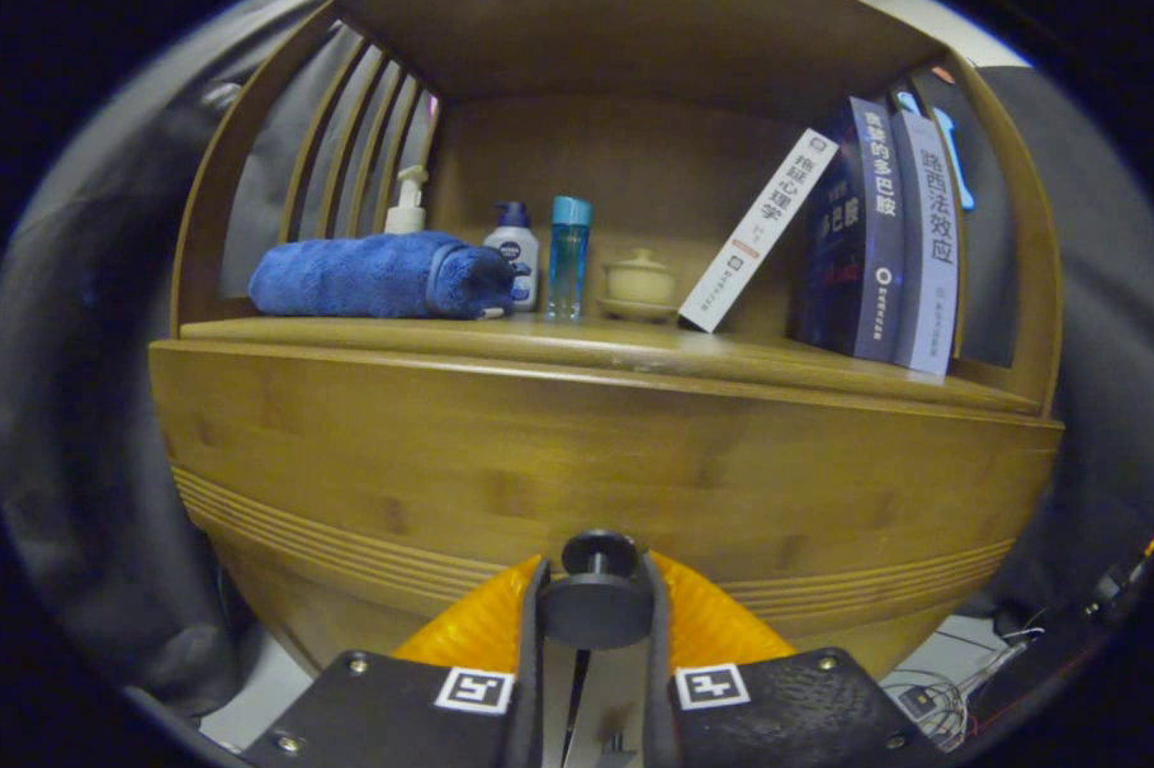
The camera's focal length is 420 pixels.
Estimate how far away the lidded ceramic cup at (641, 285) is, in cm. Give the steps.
True size ≈ 6.5 cm
Edges: (604, 285), (674, 285)
Apparent size = 674 − 604 = 70 px
Distance = focal length × true size / apparent size = 420 × 6.5 / 70 = 39.0 cm
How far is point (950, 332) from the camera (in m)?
0.208
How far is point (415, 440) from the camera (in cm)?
15.0
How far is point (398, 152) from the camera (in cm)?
34.9
